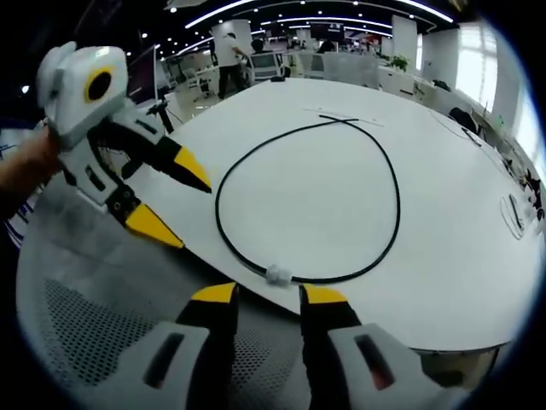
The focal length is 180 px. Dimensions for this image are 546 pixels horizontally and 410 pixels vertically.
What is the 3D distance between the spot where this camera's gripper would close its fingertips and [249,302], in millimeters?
102

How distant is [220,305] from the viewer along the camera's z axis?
0.264 ft

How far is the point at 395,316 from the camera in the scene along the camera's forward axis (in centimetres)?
15.8

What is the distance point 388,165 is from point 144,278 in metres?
0.52

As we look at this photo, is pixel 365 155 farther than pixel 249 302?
Yes

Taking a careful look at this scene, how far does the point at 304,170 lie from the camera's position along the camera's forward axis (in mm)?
347

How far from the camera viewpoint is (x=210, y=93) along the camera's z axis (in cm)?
386.2

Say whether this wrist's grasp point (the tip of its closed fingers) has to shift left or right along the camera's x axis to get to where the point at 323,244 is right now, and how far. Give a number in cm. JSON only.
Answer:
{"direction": "right", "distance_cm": 6.8}

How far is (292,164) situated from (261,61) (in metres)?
3.00

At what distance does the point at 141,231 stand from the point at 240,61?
13.612 feet

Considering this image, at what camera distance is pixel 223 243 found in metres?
0.26

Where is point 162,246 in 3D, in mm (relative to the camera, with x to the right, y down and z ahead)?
(-192, 68, 268)

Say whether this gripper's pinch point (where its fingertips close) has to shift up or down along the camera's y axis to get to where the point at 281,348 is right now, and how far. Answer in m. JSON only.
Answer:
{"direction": "down", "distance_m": 0.097}

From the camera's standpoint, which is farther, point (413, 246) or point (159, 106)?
point (159, 106)

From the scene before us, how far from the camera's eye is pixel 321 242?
246mm

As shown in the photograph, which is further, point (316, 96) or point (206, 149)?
point (316, 96)

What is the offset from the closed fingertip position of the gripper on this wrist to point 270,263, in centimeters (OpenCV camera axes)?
(-0.7, 1.4, 11.0)

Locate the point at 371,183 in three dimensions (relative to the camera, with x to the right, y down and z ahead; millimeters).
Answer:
(189, -46, 306)

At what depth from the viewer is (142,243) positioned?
274mm

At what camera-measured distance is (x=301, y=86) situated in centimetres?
79.9

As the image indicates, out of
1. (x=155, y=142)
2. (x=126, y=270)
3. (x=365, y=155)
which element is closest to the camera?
(x=155, y=142)

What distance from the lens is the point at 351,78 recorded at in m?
1.00

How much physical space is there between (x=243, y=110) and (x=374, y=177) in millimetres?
538

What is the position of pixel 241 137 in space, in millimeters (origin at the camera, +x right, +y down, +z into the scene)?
(-87, -191, 468)

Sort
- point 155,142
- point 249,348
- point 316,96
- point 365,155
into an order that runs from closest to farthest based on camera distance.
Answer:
point 155,142, point 249,348, point 365,155, point 316,96

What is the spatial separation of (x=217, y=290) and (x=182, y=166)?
0.10 m

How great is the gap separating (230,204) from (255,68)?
3156 mm
